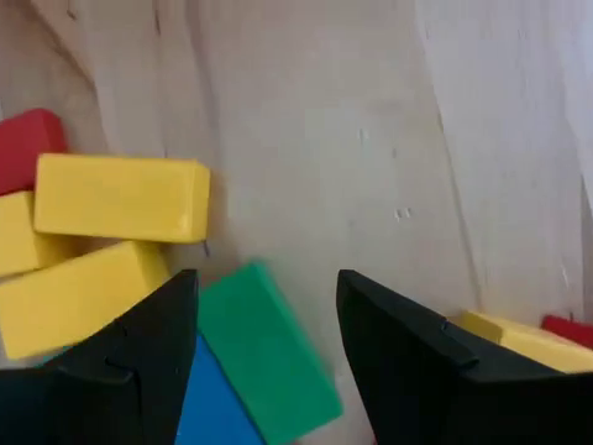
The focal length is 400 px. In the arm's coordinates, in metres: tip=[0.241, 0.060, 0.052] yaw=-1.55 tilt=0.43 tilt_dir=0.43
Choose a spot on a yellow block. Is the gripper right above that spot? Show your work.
Yellow block: at (126, 198)
Going straight down, the gripper lands at: (290, 274)
Error right in the image: about -0.056 m
Error up in the image: about 0.029 m
Image right, in the arm's axes = (cos(yaw), sin(yaw)) = (cos(-1.55), sin(-1.55)) = (0.021, -1.000)
Image up, in the arm's axes = (-sin(yaw), cos(yaw)) = (1.000, 0.021)
Move = error right * image right + error up * image up = -0.056 * (0.021, -1.000) + 0.029 * (1.000, 0.021) = (0.028, 0.057) m
Goal = tip + move = (0.241, 0.060) + (0.028, 0.057) = (0.269, 0.117) m
Distance to move = sqrt(0.028^2 + 0.057^2) = 0.064 m
Lined up (within 0.02 m)? 0.064 >= 0.02, so no
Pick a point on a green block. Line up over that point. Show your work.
Green block: at (250, 328)
Going straight down, the gripper lands at: (290, 274)
Error right in the image: about -0.013 m
Error up in the image: about -0.018 m
Image right, in the arm's axes = (cos(yaw), sin(yaw)) = (cos(-1.55), sin(-1.55)) = (0.021, -1.000)
Image up, in the arm's axes = (-sin(yaw), cos(yaw)) = (1.000, 0.021)
Move = error right * image right + error up * image up = -0.013 * (0.021, -1.000) + (-0.018) * (1.000, 0.021) = (-0.018, 0.013) m
Goal = tip + move = (0.241, 0.060) + (-0.018, 0.013) = (0.223, 0.073) m
Distance to move = sqrt((-0.018)^2 + 0.013^2) = 0.022 m
Lined up before moving (within 0.02 m)? 0.022 >= 0.02, so no
